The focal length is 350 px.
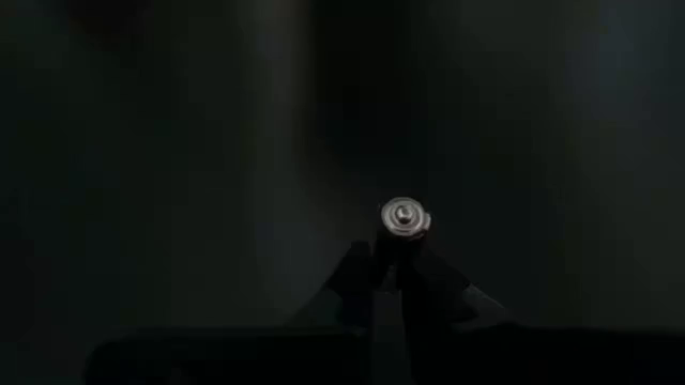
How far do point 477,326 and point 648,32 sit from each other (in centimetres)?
38.4

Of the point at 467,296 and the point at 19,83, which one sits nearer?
the point at 467,296

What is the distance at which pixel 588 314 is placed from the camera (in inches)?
8.16

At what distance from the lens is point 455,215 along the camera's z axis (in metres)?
0.23

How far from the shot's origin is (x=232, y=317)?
204mm

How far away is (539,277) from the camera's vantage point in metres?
0.22

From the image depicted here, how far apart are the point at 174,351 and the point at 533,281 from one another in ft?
0.75

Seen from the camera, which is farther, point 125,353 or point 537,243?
point 537,243

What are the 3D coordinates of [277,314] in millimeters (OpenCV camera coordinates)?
(-40, 71, 204)

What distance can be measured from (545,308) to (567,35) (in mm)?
239

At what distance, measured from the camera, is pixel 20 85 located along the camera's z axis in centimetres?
27.6

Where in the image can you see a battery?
(405, 218)

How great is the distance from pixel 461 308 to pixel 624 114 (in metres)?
0.29

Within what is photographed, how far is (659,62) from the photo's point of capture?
11.43 inches

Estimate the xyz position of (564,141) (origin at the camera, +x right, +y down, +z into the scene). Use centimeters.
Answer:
(16.1, -3.9, 25.5)

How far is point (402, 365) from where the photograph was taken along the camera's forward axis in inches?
7.18

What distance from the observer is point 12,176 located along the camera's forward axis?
0.804ft
